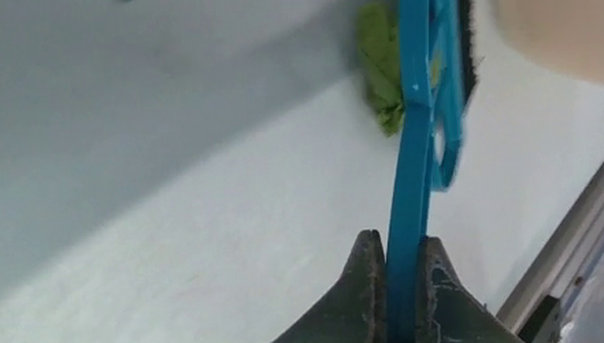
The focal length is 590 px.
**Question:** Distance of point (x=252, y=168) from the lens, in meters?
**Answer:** 0.173 meters

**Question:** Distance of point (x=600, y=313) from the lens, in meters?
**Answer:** 0.516 meters

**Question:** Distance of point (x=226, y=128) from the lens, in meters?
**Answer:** 0.162 meters

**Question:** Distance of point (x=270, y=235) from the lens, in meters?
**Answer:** 0.184 meters

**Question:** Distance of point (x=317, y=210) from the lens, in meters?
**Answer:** 0.196 meters

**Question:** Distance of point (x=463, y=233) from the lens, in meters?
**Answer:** 0.278 meters

